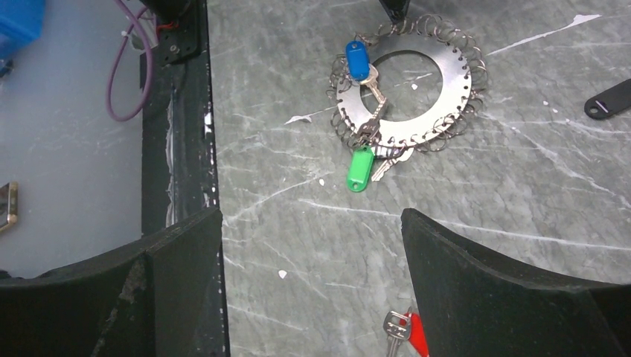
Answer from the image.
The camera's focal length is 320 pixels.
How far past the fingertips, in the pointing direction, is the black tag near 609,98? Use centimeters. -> Around 15.0 cm
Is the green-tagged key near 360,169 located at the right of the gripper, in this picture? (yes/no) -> Yes
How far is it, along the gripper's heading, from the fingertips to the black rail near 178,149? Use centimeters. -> Around 22.7 cm
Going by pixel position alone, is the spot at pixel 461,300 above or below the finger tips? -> Below
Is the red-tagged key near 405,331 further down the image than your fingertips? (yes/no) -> Yes
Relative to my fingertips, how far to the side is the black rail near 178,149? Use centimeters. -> 18.8 cm to the left
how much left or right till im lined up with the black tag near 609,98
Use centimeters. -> 25.5 cm to the right
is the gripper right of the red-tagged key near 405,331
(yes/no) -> No
